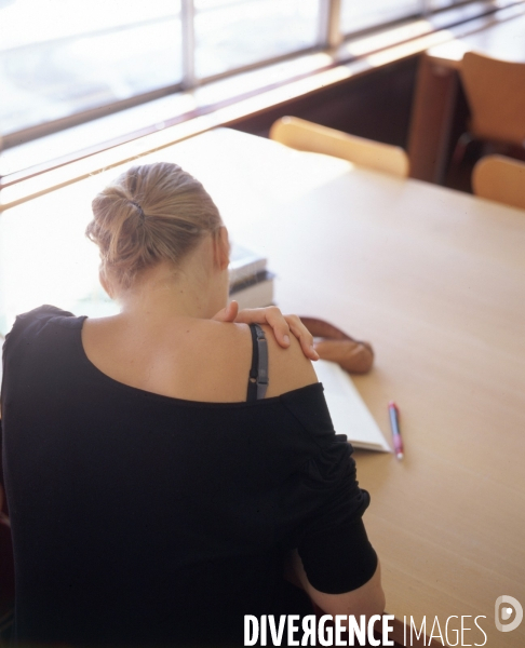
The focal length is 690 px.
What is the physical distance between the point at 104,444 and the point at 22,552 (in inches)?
9.1

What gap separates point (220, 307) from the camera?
0.95 meters

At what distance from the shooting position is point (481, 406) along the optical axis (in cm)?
122

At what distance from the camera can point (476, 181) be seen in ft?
6.37

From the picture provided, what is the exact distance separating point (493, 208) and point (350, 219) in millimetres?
384

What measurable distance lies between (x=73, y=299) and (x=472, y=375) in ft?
2.50

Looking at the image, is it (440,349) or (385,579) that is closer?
(385,579)

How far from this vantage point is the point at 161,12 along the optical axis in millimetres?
2193

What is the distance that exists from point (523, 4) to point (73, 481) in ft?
10.3

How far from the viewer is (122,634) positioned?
88 centimetres

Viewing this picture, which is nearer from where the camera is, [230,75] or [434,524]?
[434,524]

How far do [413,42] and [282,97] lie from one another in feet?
3.79

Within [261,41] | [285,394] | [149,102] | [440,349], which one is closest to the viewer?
[285,394]

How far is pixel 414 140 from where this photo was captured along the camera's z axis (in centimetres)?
350

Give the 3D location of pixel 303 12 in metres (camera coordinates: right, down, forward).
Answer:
(0.18, -1.36, 3.03)

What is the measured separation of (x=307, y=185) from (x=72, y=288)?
0.87 metres

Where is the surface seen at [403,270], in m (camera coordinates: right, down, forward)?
(0.33, -0.12, 1.61)

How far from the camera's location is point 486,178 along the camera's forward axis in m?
1.92

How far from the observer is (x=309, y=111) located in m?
3.00

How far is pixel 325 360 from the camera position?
1.30 meters

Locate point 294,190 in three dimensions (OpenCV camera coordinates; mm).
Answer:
(89, -374, 1950)

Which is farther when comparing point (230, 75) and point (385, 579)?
point (230, 75)

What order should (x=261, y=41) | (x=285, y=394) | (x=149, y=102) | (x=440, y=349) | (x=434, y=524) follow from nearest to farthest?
(x=285, y=394)
(x=434, y=524)
(x=440, y=349)
(x=149, y=102)
(x=261, y=41)
